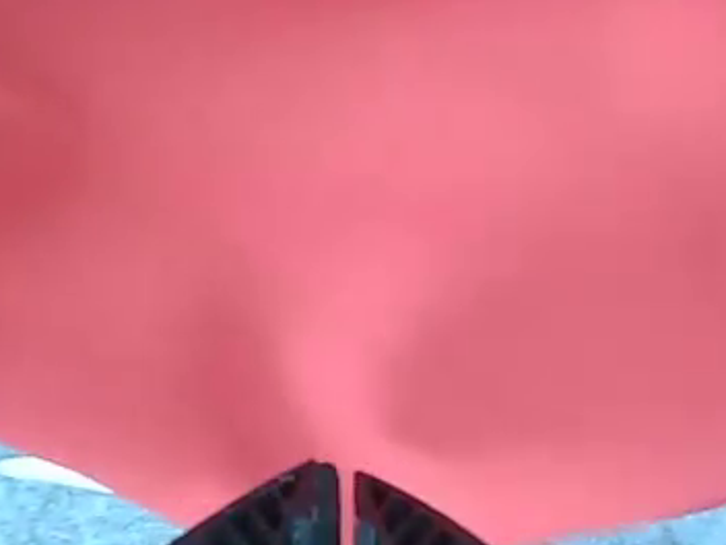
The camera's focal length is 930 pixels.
i need the depth for the surface at column 535, row 415 Answer: Its depth is about 0.154 metres.
How far away from the viewer does the surface at column 543, row 376 sit? Answer: Estimated at 0.153 metres.
Report the depth value at the surface at column 236, row 48. Answer: 0.136 metres, roughly.
Q: distance between the surface at column 553, row 539 and the surface at column 543, row 376? Answer: It comes to 0.031 metres.
What's the camera depth reading for the surface at column 3, row 376? Answer: Roughly 0.156 metres.
Guess how far the surface at column 376, row 424 is from the lens. Answer: Somewhere near 0.158 metres.
Work out how far the surface at column 3, row 376 is from the surface at column 236, row 48. Answer: That's roughly 0.067 metres.
